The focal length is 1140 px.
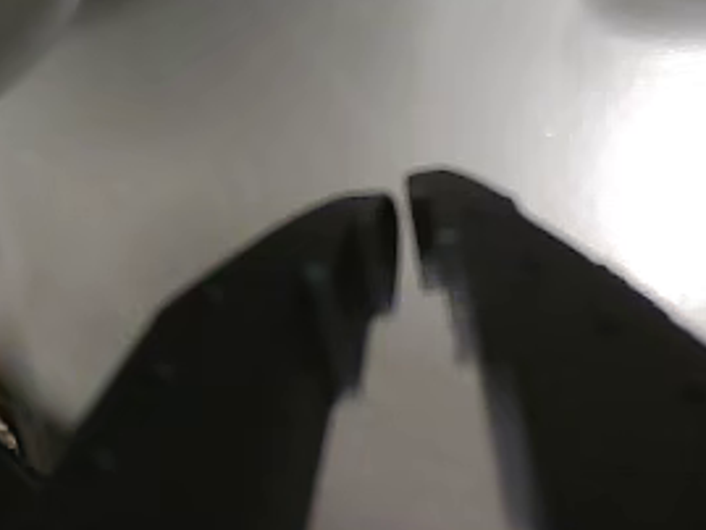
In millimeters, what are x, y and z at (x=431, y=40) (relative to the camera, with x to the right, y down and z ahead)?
(10, -31, 154)

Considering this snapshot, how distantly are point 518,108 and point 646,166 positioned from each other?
1.9cm

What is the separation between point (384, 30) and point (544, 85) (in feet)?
0.084

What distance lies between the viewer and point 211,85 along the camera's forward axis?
0.611ft

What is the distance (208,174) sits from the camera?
19.9 cm

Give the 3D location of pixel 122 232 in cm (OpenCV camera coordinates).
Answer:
(-4.7, -0.7, 22.7)

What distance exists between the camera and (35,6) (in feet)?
0.502

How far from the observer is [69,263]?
0.814 feet

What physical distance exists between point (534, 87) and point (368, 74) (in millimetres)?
27

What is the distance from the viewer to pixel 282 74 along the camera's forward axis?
175mm

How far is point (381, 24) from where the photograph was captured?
0.157 m

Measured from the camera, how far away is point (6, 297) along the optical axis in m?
0.278

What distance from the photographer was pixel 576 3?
136 millimetres

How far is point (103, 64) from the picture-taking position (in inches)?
7.90

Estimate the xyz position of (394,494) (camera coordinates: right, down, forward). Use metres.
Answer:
(0.008, 0.045, 0.221)
